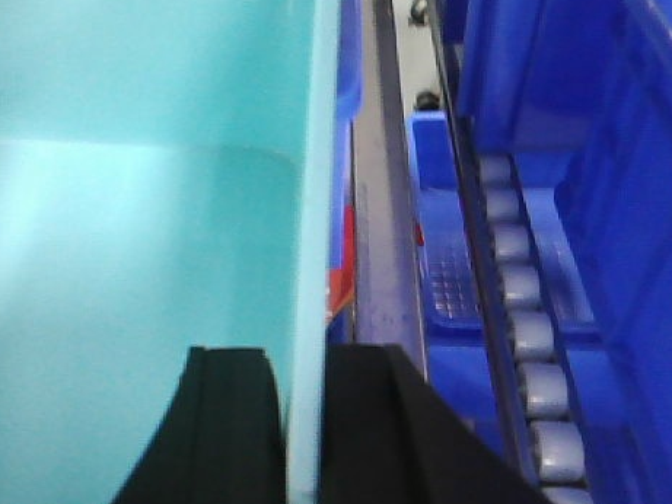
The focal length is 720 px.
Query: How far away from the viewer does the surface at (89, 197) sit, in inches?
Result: about 9.2 in
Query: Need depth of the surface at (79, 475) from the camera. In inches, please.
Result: about 8.8 in
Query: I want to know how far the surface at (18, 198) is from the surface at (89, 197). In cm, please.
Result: about 2.4 cm
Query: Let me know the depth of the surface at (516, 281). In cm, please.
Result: about 47.4 cm
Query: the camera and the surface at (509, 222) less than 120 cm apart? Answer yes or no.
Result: yes
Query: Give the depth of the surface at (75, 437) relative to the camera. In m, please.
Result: about 0.215 m
